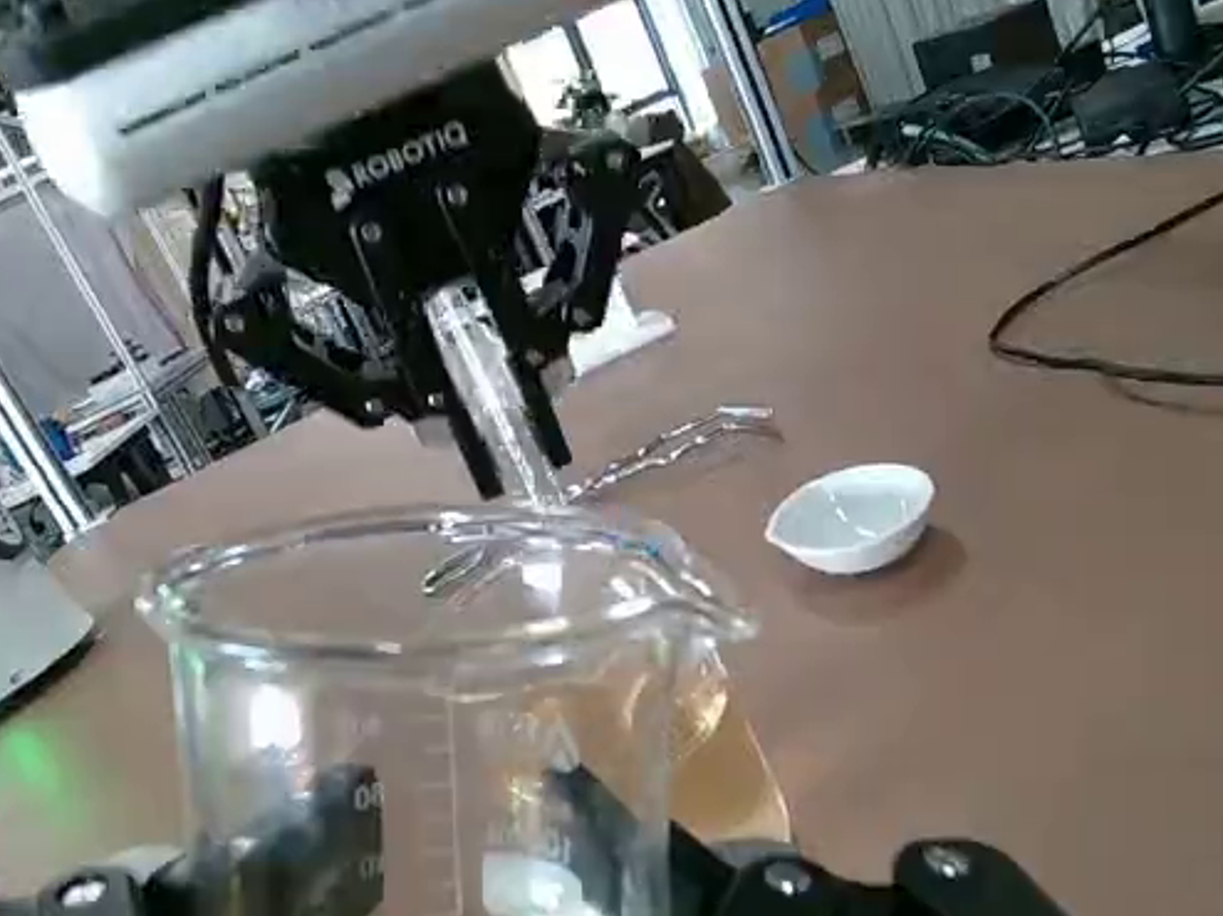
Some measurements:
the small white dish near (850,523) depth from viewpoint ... 394 millimetres
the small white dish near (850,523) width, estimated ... 65 millimetres
